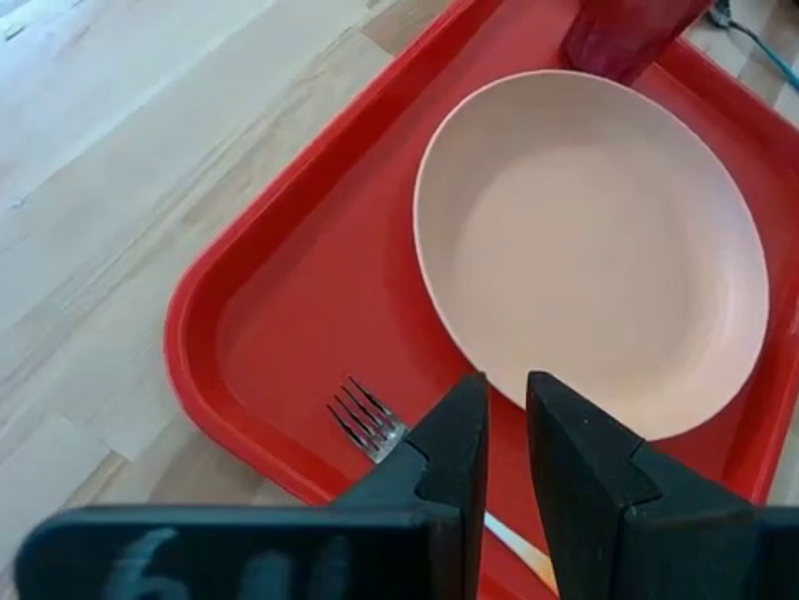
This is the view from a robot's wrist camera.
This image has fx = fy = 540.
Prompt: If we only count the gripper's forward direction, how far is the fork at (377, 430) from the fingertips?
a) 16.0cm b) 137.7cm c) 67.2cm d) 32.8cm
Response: a

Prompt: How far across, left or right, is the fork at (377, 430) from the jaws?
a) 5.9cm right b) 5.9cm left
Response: b

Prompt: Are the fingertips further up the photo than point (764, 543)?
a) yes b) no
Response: a

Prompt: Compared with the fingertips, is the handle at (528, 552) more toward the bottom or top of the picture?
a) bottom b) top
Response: a

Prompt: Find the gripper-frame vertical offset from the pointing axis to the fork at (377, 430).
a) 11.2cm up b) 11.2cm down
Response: b

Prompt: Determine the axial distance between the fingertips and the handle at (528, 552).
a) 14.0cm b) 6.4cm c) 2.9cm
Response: a

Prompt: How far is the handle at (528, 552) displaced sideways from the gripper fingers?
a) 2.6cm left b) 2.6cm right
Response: b

